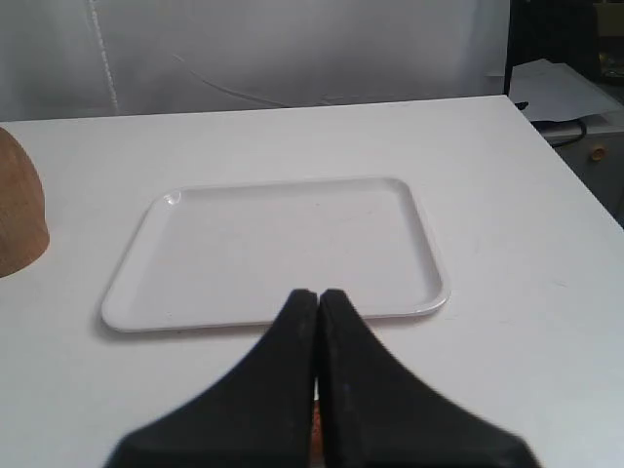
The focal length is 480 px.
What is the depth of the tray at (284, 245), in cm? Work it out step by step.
Real span ≈ 27.1 cm
Edges: (121, 262), (433, 244)
Span in the image = √((433 − 121)² + (262 − 244)²) = 313 px
Distance = focal length × real span / span in the image = 480 × 27.1 / 313 = 41.6 cm
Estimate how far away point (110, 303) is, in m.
0.378
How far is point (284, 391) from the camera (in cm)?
7.1
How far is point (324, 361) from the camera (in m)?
0.094
